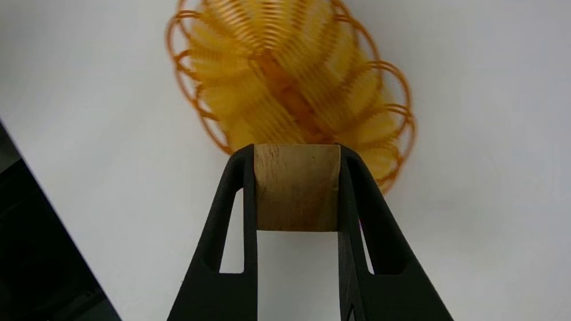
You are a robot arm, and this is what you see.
* **depth to the spot at [249, 111] (inches):** 10.6
* **viewer distance to the spot at [288, 37] (inches):** 10.8
* **measured depth of the yellow basket at [284, 52] (inches):** 10.8
* **range to the spot at [49, 118] (inches):** 11.5
* **the spot at [295, 61] z distance from camera (inches):** 10.9
